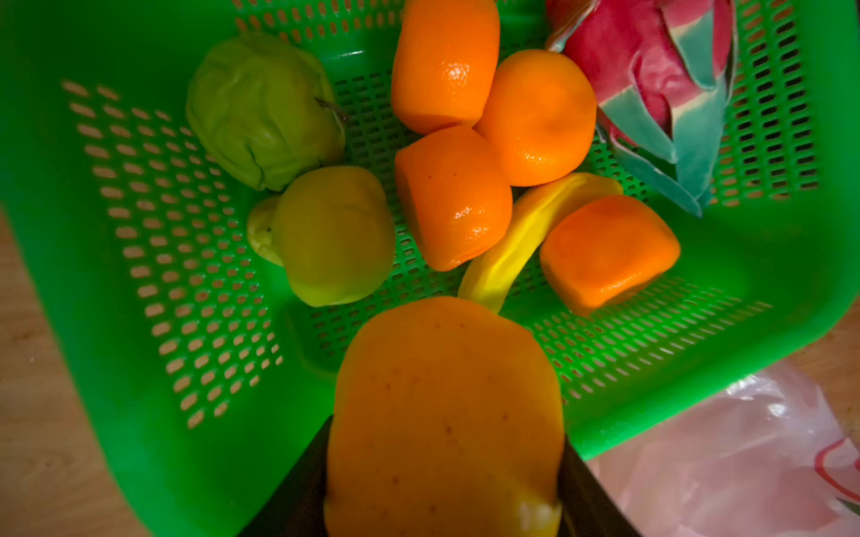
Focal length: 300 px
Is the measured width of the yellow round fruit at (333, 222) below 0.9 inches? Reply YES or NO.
NO

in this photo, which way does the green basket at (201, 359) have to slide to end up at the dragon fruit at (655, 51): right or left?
right

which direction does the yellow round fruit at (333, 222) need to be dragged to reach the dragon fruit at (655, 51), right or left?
right

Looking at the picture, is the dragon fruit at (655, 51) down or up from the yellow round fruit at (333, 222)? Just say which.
up

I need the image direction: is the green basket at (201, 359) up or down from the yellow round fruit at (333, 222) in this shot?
down

